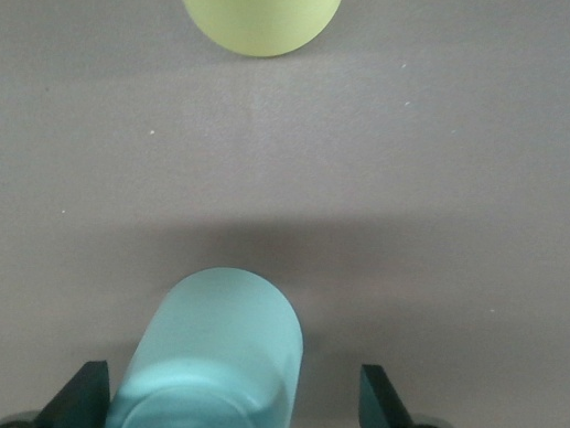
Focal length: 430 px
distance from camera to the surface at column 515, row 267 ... 0.204 m
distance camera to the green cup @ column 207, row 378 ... 0.122 m
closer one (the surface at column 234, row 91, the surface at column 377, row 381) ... the surface at column 377, row 381
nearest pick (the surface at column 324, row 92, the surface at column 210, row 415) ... the surface at column 210, row 415
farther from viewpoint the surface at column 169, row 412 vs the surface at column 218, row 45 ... the surface at column 218, row 45
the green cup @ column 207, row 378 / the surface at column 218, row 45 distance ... 0.144 m
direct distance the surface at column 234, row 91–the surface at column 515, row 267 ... 0.155 m
